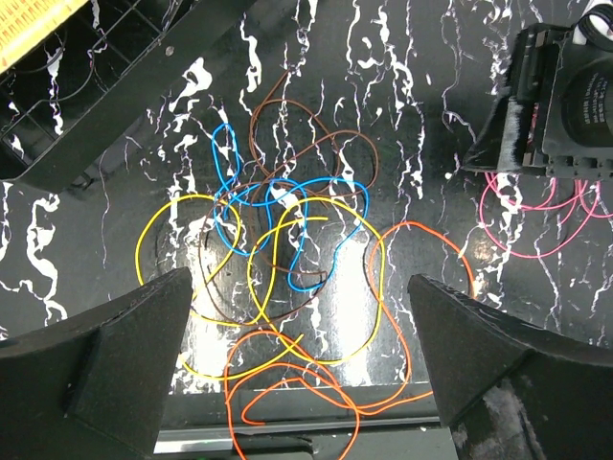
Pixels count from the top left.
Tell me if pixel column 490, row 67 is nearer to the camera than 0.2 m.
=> no
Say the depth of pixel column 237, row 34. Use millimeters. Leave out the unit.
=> 345
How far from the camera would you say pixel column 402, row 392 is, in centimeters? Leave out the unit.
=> 34.9
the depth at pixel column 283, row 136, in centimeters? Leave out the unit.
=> 34.6
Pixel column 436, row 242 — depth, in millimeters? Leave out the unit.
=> 354
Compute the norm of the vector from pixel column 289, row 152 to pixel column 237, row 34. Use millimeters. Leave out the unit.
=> 121
